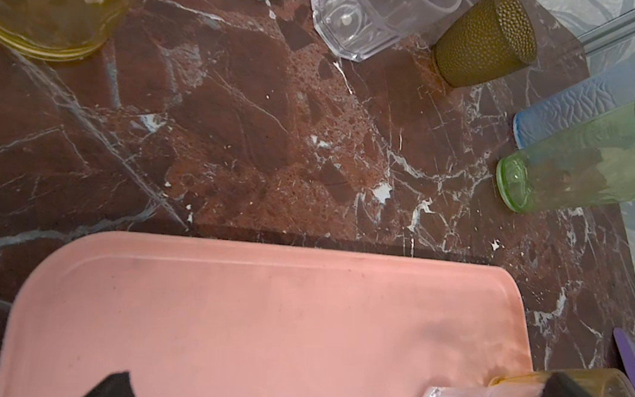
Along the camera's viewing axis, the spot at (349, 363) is 0.264 meters out.
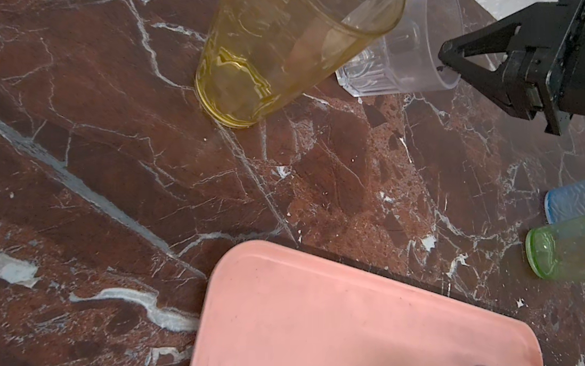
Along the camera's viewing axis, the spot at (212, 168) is 0.260 meters out.
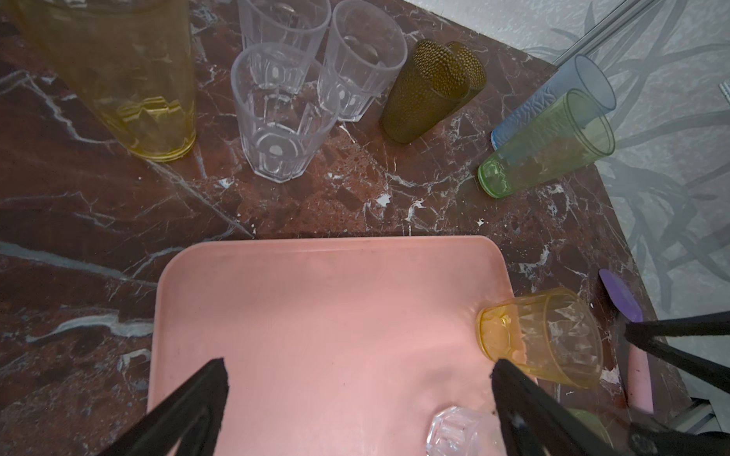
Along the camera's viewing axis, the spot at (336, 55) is 0.263 meters out.
